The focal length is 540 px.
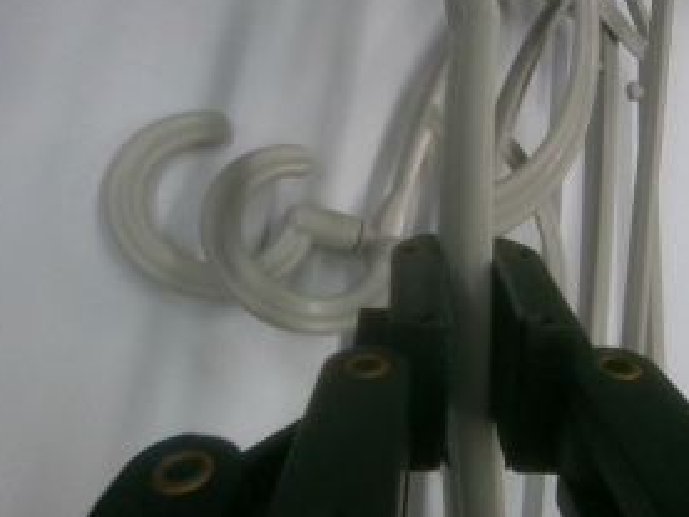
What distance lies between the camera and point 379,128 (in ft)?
0.710

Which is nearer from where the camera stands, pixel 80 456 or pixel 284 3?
pixel 80 456

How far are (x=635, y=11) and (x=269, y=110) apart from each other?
0.775 ft

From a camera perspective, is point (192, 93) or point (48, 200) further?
point (192, 93)

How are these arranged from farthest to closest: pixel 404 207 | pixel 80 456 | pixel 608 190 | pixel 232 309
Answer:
pixel 608 190 > pixel 404 207 > pixel 232 309 > pixel 80 456

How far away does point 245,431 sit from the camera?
17.8 cm

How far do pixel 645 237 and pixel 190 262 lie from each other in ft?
0.720

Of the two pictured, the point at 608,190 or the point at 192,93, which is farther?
the point at 608,190

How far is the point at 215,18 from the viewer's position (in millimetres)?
198

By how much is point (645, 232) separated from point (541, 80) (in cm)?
9.5

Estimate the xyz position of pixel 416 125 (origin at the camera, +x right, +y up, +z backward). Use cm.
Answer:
(3.0, 5.4, -21.6)

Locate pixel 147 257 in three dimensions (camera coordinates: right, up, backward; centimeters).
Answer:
(-5.9, 0.1, -17.3)

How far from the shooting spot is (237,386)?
0.180 metres

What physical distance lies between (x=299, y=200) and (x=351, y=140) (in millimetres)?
34

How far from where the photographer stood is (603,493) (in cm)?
6.1

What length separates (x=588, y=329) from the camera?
0.241m

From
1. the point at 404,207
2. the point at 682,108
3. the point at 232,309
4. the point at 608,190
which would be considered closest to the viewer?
the point at 232,309

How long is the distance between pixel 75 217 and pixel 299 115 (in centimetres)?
8.2

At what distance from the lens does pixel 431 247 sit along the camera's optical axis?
0.104 meters

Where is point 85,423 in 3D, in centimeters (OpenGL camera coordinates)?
(-7.2, -4.6, -16.3)

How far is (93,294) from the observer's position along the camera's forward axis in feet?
0.555

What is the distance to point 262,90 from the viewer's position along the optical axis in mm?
200
